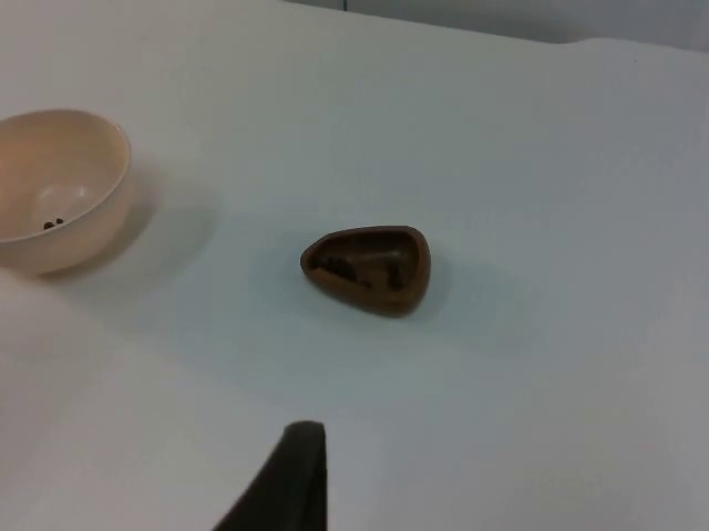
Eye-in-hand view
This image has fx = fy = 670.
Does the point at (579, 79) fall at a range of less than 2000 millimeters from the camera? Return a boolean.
true
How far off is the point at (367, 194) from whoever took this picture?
approx. 565 millimeters
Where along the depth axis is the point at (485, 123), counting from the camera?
approx. 619 millimeters
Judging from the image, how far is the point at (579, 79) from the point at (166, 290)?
approx. 437 millimeters
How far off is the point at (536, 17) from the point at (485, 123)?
approx. 179 millimeters
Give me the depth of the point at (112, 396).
approx. 450 millimeters
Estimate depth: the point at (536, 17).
approx. 714 millimeters
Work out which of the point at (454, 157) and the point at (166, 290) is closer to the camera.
the point at (166, 290)
